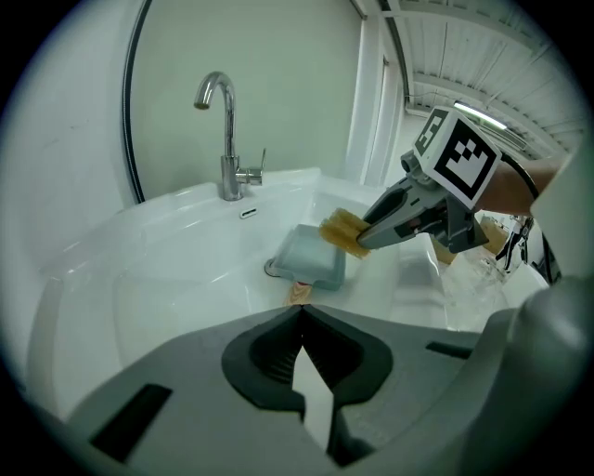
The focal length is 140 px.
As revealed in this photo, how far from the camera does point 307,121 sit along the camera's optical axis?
2.225ft

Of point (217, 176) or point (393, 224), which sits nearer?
point (393, 224)

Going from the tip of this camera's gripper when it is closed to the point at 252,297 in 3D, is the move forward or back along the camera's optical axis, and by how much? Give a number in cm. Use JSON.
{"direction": "forward", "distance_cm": 16.5}

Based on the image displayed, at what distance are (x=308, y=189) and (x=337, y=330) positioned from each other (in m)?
0.485

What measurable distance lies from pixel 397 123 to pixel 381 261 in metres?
3.368

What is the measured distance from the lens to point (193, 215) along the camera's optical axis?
0.857 ft

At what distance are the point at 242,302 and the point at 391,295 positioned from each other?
1.097ft

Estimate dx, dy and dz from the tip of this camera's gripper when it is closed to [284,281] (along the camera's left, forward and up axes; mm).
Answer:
(39, 210, -48)

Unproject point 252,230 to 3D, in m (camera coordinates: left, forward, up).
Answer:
(0.115, 0.351, 0.020)

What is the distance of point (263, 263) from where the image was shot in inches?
13.99

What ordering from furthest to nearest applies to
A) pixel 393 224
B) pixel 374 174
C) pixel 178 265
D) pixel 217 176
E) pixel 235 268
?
pixel 374 174, pixel 217 176, pixel 235 268, pixel 178 265, pixel 393 224

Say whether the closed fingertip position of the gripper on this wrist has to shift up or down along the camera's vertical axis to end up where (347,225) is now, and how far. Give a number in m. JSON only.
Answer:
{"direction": "up", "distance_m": 0.071}

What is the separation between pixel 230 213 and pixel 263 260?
5.77 inches

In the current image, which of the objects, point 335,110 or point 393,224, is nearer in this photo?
point 393,224

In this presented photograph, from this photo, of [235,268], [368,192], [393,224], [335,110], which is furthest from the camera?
[335,110]

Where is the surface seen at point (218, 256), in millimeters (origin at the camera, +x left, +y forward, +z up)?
(177, 289, -41)

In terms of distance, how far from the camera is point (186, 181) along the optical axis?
373 mm

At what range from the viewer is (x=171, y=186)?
34.0cm

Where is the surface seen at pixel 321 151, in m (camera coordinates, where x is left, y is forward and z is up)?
(-0.171, 0.908, 0.625)

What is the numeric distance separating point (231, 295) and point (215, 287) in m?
0.041

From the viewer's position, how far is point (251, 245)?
0.356m

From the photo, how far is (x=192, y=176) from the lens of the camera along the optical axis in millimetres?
383

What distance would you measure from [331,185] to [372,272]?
397 mm

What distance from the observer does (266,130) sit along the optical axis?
0.523 m

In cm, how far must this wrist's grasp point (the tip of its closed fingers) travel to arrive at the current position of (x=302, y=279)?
17.4

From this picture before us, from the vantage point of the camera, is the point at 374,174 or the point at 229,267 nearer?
the point at 229,267

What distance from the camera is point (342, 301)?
27.9 centimetres
